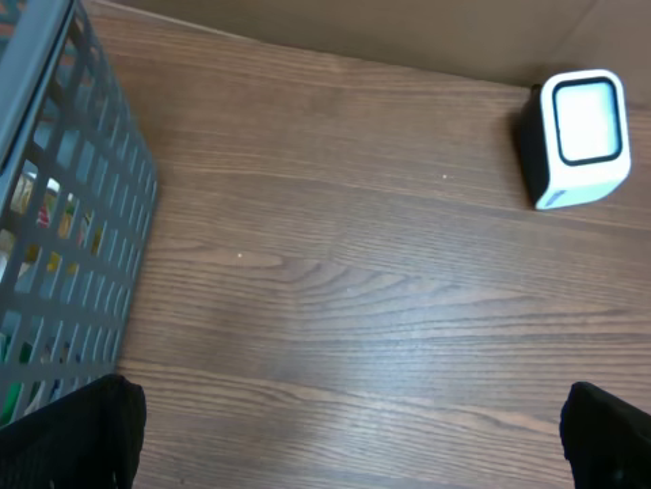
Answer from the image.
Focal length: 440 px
Between the spot at x=37, y=317 and the spot at x=88, y=444, the one that comes first in depth is the spot at x=88, y=444.
The distance from the camera to the spot at x=277, y=118 is 0.50 meters.
The image puts the spot at x=642, y=283 at a depth of 0.46 meters.
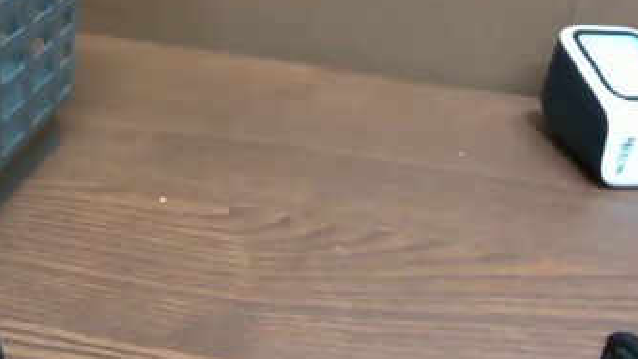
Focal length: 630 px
Between the spot at x=95, y=288 and the spot at x=452, y=154, the one that comes first in depth is the spot at x=95, y=288.
The distance from the camera to the spot at x=464, y=215 is 0.43 meters.
The image puts the spot at x=289, y=79 at a depth of 0.59 meters.
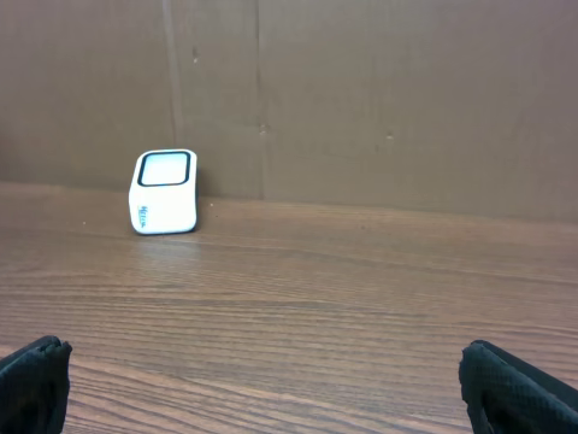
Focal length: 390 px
Between the spot at x=78, y=77 and the spot at x=353, y=339, the one that comes first in depth is the spot at x=353, y=339.
The distance from the camera to the spot at x=281, y=373 is 0.33 meters.
The image puts the spot at x=507, y=358 at a depth of 0.08 meters.
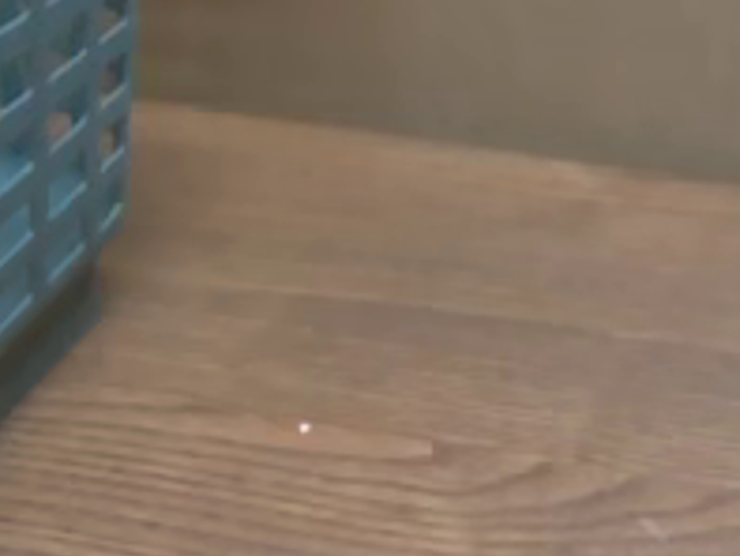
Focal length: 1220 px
Between the spot at x=137, y=167 and the spot at x=711, y=343, the one that comes first in depth is the spot at x=711, y=343.
The distance from the camera to the spot at x=43, y=550 is 0.36 meters.
The image puts the spot at x=377, y=61 at a depth of 0.65 meters.
